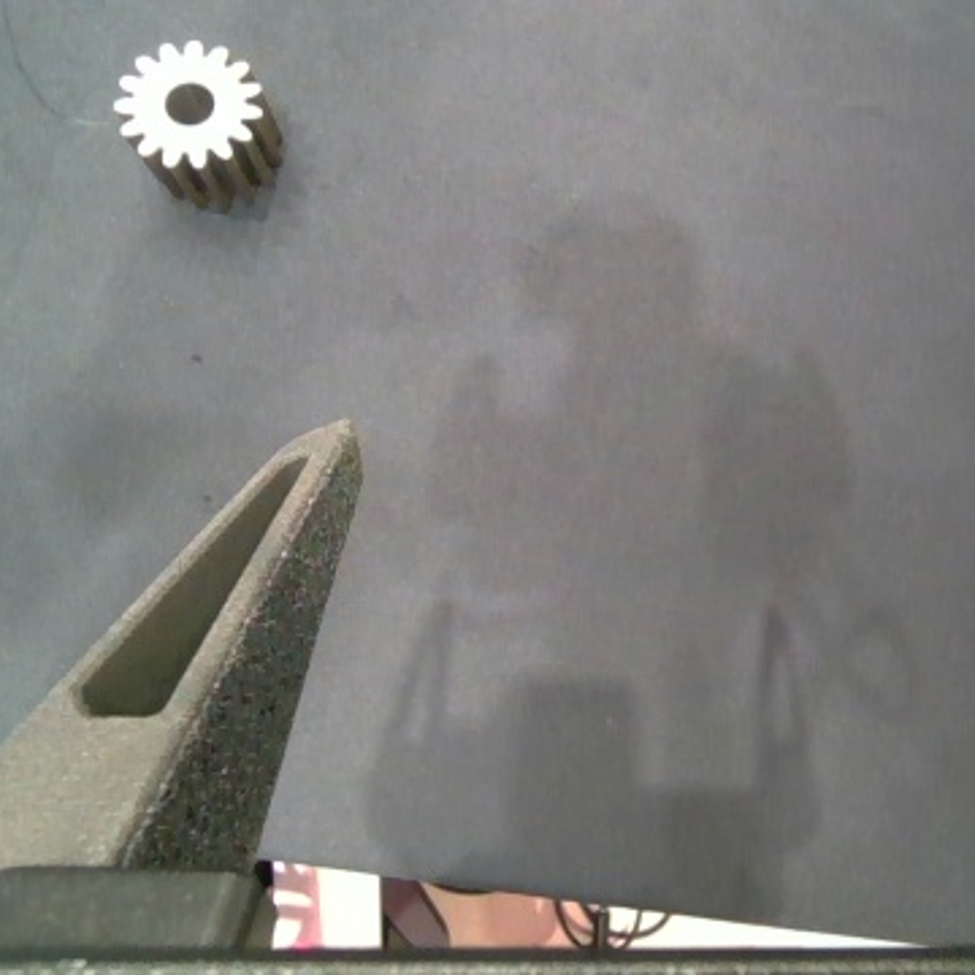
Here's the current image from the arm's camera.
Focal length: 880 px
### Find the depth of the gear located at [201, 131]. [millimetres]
approximately 260 millimetres

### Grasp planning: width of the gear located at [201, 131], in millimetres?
approximately 40 millimetres

